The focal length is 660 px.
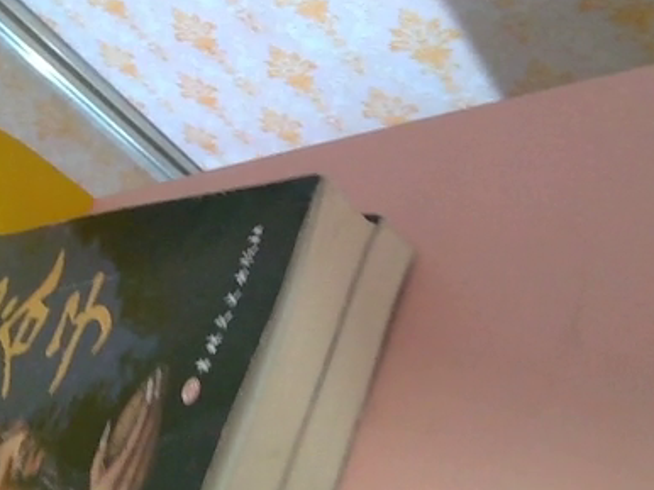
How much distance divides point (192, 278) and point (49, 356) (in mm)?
59

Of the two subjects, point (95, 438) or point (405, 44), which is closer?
point (95, 438)

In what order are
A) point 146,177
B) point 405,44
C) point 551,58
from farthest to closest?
point 146,177 → point 405,44 → point 551,58

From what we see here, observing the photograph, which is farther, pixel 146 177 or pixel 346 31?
pixel 146 177

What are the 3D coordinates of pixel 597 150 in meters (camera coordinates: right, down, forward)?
(0.062, -0.022, 0.153)

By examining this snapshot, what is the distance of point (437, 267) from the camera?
0.162m

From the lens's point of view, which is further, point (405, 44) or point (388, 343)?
point (405, 44)

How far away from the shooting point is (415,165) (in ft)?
0.630

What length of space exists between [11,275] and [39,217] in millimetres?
79

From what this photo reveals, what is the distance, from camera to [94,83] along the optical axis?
0.740 meters

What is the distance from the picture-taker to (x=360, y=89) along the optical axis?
0.555 meters

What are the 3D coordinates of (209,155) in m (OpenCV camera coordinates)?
(-0.141, -0.106, 0.799)

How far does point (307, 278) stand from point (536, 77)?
36.8cm

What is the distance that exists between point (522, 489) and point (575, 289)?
4.2 centimetres

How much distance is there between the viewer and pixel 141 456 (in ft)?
0.439

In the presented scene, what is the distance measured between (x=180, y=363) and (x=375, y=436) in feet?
0.149

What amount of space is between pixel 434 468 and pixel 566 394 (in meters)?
0.030

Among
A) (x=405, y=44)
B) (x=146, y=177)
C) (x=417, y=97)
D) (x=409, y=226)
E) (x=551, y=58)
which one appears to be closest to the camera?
(x=409, y=226)

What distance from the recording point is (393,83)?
529mm

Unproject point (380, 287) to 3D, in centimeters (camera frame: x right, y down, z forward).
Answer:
(1.2, 1.0, 15.6)

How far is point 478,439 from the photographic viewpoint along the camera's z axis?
0.127 metres

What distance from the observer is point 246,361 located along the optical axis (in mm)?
129

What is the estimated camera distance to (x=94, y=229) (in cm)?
20.8
